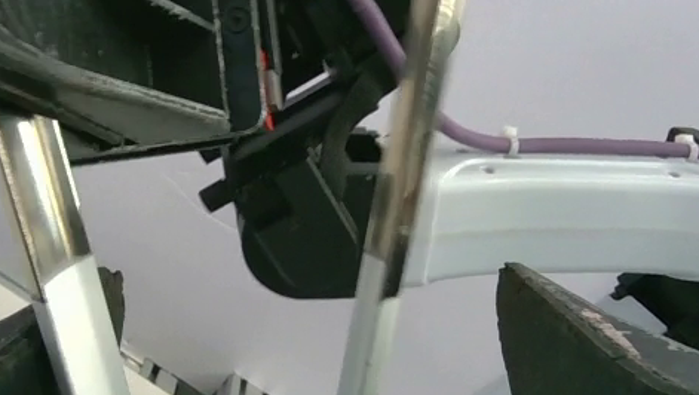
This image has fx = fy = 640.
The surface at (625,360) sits 92mm from the camera.
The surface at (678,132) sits 363mm from the camera.
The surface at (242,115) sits 146mm from the camera.
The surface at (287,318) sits 681mm from the camera.
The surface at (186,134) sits 137mm from the camera.
